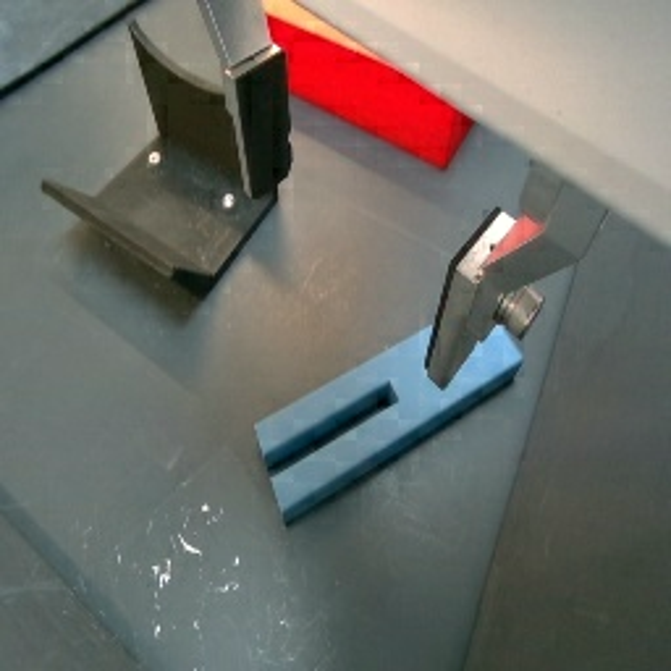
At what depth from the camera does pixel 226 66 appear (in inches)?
5.88

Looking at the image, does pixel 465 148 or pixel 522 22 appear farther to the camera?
pixel 465 148

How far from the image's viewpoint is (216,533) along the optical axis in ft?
0.676

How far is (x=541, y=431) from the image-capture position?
0.215 m

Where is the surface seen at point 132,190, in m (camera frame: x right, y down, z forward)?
(-0.151, -0.084, 0.313)

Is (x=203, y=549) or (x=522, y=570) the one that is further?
(x=203, y=549)

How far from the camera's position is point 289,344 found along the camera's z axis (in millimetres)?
256

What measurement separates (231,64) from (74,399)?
7.09 inches

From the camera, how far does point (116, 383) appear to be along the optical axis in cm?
24.5

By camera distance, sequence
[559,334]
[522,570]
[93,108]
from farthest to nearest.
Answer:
[93,108] → [559,334] → [522,570]

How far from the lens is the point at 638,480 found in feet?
0.542

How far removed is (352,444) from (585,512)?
0.105 meters

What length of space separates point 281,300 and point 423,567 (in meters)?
0.148

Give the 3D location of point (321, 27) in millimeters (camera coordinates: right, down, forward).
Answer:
(-6, -189, 332)

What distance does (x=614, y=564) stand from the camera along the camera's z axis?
0.154 m

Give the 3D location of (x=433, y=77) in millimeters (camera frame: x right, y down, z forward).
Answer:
(18, -34, 70)

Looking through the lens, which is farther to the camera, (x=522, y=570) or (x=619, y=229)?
(x=619, y=229)

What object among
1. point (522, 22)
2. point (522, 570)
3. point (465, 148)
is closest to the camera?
point (522, 22)

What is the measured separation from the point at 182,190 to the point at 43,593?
8.47 inches

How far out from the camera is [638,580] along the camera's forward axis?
14.6cm

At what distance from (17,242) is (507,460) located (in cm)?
35.1

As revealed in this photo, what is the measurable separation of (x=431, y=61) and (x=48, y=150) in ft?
1.270

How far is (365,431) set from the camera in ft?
0.701
